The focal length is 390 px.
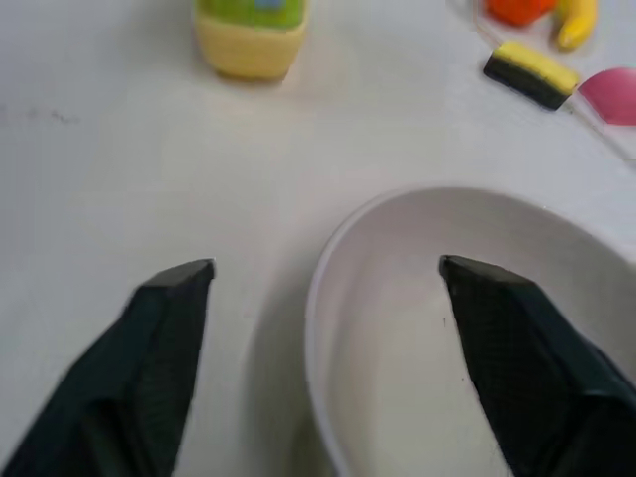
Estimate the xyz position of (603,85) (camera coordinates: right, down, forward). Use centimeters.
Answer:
(23.1, -12.1, 30.7)

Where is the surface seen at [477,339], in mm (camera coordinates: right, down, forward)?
(35, 22, 84)

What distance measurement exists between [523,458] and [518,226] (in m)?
0.106

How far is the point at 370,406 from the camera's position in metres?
0.134

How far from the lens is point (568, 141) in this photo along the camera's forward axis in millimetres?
284

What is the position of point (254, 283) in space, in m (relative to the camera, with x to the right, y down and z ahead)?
(-0.023, 0.018, 0.157)

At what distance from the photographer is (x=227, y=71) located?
0.229 m

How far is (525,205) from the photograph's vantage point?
0.151 meters

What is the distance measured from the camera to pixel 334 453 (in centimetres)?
10.0

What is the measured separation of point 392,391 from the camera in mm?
138

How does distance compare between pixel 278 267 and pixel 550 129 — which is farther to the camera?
pixel 550 129

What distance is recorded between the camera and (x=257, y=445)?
123 mm

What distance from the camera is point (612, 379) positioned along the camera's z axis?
58 mm

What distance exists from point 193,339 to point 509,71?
31.9 centimetres

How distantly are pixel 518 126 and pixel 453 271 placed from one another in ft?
0.768

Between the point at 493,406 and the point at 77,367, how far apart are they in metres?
0.075

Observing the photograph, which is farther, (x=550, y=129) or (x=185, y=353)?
(x=550, y=129)

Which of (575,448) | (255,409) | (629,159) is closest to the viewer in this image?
(575,448)

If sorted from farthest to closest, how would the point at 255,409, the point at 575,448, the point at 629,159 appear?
the point at 629,159
the point at 255,409
the point at 575,448

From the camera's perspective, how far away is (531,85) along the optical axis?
298 millimetres

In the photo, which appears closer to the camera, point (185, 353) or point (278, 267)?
point (185, 353)

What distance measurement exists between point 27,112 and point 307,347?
18.6 centimetres

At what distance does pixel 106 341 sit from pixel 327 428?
0.205 feet
